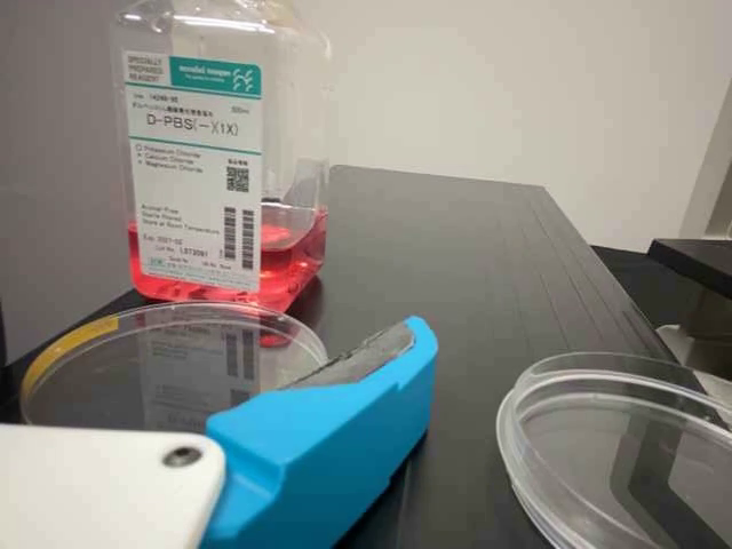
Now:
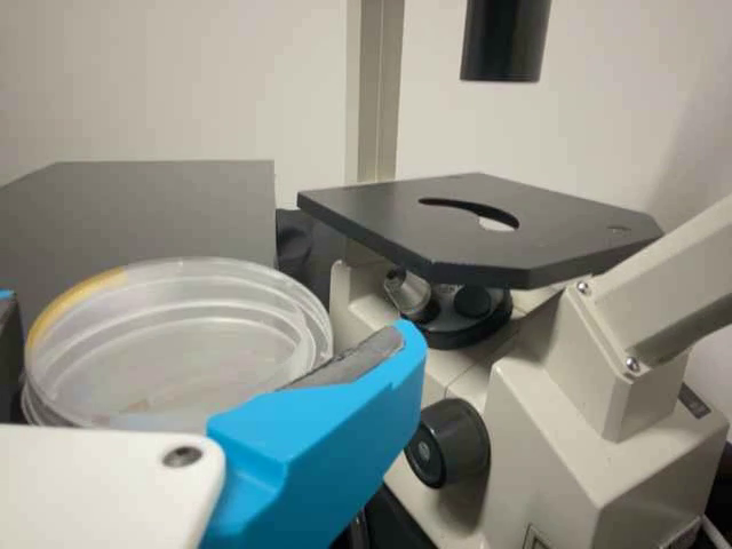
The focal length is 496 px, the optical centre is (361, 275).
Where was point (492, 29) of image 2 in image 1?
out of view
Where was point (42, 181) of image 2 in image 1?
[337, 180]
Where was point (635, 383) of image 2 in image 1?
out of view
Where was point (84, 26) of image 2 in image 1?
[354, 30]
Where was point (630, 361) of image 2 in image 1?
out of view
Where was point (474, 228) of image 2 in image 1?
out of view
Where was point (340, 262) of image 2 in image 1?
[675, 327]
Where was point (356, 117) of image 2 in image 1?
[725, 157]
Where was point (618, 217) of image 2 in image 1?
out of view
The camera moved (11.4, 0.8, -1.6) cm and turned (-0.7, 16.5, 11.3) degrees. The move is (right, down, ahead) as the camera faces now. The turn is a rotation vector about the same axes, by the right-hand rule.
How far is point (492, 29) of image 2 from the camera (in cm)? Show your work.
Match in image 1: out of view, so can't triangulate
Depth by eye: about 25.5 cm
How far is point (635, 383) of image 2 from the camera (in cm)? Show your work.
Match in image 1: out of view, so can't triangulate
Depth by eye: about 21.9 cm
